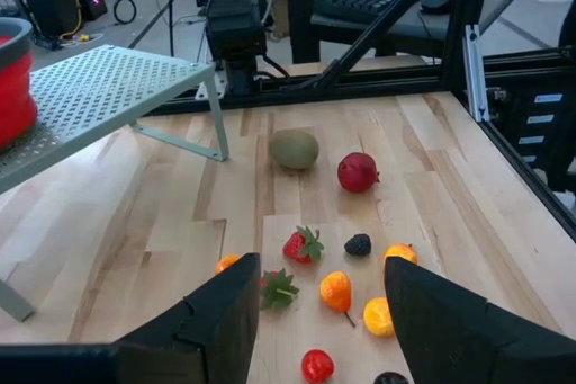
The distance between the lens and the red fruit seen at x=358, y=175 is 42.4 cm.
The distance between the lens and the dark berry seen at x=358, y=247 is 36.4 cm.
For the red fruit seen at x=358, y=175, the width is 4.3 cm.
